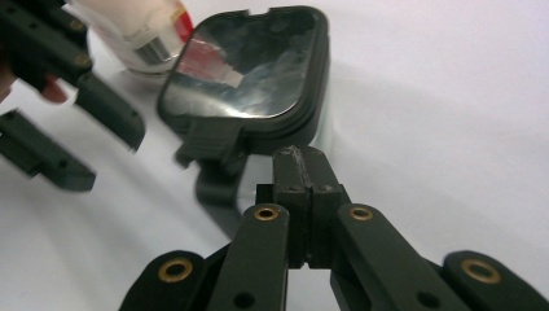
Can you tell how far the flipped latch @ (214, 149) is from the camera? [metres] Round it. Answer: about 0.10 metres
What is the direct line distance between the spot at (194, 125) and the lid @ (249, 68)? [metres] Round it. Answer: about 0.04 metres
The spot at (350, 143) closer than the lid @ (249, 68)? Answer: no
